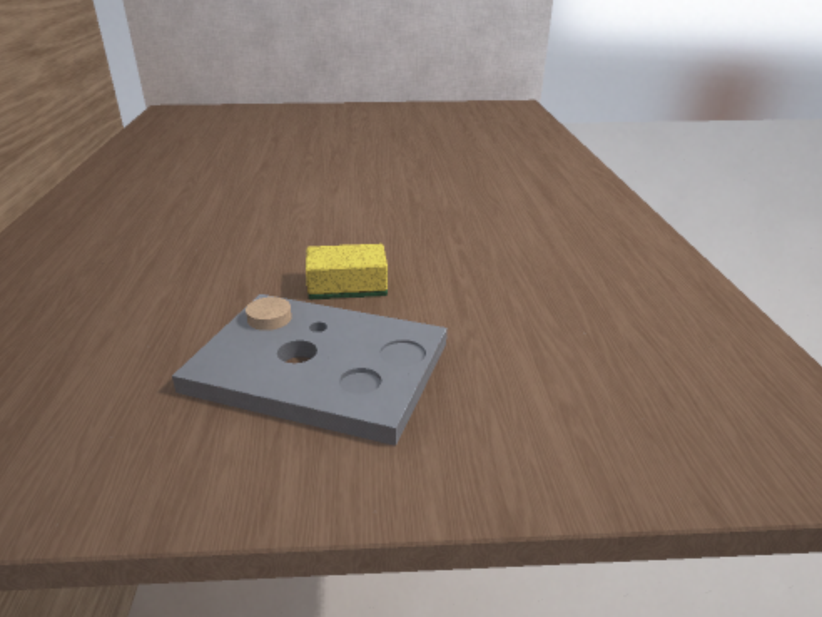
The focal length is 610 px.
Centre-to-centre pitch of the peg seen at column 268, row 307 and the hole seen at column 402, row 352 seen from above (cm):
13.9cm
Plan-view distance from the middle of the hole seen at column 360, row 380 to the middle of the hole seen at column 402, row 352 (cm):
5.3cm
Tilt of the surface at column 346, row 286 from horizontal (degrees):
89°
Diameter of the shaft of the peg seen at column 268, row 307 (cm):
4.2cm
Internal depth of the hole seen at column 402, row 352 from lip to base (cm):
0.3cm
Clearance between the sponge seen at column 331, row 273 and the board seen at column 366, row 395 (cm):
3.3cm
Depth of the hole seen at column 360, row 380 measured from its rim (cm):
0.5cm
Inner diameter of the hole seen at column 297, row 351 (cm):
3.5cm
